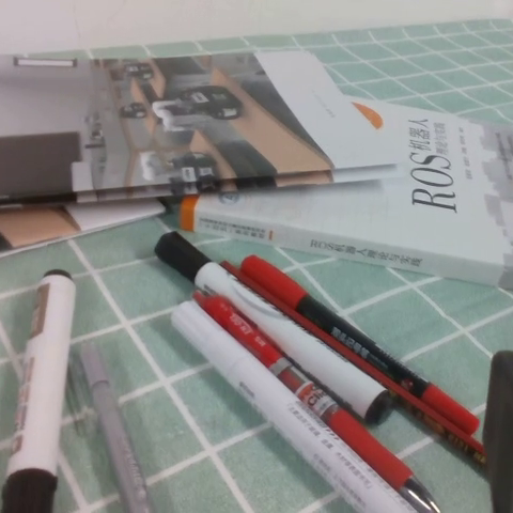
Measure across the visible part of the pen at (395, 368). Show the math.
Real span ≈ 14.2 cm
Edges: (245, 259), (477, 428)
Span in the image = √((477 − 245)² + (428 − 259)²) = 287 px
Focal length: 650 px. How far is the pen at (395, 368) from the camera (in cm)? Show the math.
Distance from the camera = focal length × real span / span in the image = 650 × 14.2 / 287 = 32.2 cm
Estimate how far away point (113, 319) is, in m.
0.296
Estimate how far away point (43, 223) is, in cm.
33.4
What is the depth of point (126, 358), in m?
0.279
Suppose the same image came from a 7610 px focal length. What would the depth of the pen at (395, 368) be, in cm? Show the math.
Distance from the camera = focal length × real span / span in the image = 7610 × 14.2 / 287 = 376.5 cm
